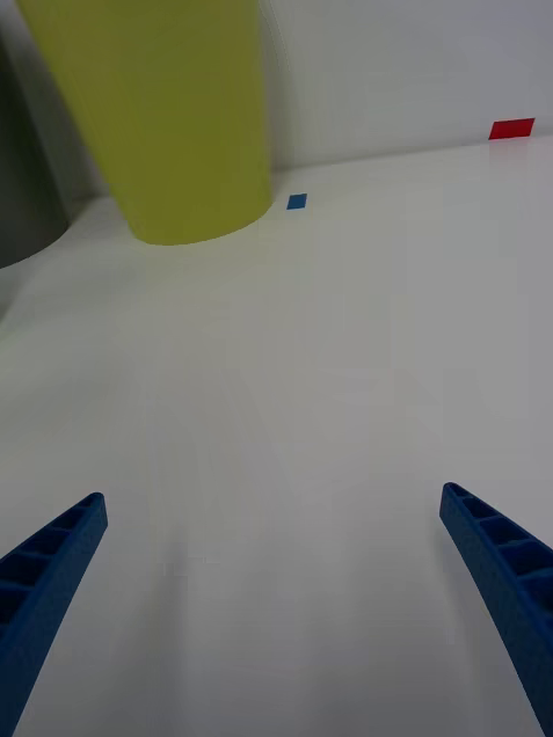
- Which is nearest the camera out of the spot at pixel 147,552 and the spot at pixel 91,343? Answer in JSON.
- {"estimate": "spot at pixel 147,552"}
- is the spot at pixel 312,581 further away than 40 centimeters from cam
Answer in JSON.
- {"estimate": false}
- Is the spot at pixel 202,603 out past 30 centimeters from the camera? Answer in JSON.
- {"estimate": false}
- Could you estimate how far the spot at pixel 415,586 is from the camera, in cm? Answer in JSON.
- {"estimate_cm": 17.4}
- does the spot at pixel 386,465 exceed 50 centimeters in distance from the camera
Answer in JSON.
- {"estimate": false}
